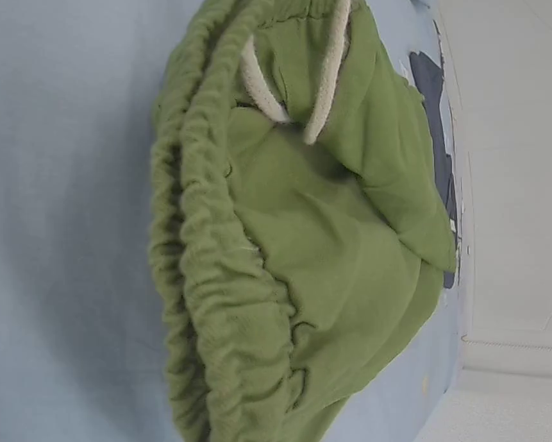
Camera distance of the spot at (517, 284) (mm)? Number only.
787
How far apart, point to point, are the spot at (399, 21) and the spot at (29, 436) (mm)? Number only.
698
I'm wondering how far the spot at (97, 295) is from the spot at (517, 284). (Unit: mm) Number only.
999
